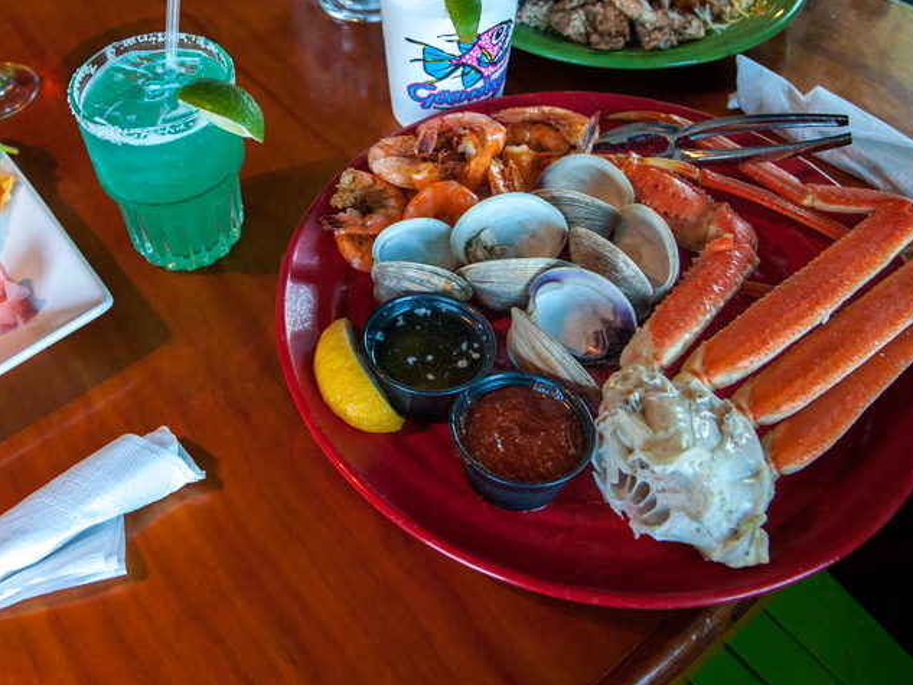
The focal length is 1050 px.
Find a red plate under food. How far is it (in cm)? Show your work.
Pixel: (583, 519)
Opposite edges: (289, 387), (900, 502)
Size in pixels = sqrt((900 - 289)**2 + (502 - 387)**2) = 622 px
Real size ~ 27.6 cm
Depth = focal length * real size / size in pixels = 1050 * 27.6 / 622 = 46.6 cm
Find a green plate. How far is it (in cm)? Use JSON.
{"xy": [694, 49], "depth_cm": 66.1}
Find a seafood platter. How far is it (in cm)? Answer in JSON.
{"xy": [646, 358], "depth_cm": 48.9}
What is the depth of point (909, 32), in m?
0.691
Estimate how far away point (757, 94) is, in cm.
64.1
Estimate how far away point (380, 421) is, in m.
0.490
